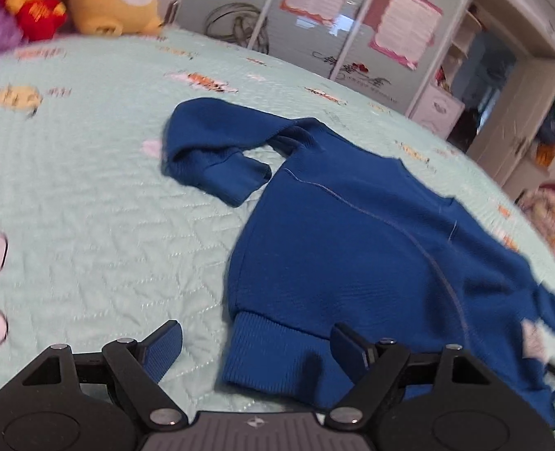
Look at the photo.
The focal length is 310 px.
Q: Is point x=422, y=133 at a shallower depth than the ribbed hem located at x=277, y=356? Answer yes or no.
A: No.
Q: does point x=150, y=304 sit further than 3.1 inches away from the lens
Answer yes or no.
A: Yes.
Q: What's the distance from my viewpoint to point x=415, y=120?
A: 226.4 centimeters.
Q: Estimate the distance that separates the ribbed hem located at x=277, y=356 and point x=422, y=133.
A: 136.8 centimeters.
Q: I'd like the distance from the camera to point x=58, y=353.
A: 7.2 centimeters.
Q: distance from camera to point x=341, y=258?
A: 23.7 centimeters.
